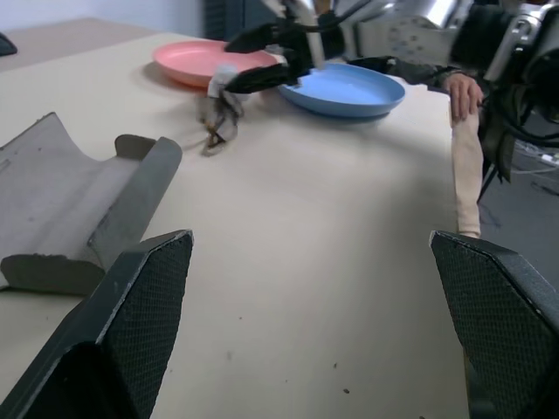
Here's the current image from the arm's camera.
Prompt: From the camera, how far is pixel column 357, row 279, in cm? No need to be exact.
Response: 23 cm.

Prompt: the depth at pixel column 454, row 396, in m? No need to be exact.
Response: 0.17 m.

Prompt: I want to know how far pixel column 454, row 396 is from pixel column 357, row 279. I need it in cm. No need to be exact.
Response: 9 cm.

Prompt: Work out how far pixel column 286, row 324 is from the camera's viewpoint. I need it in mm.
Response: 200 mm.

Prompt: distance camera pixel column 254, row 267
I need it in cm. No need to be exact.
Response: 23 cm.

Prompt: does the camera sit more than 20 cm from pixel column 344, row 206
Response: Yes.

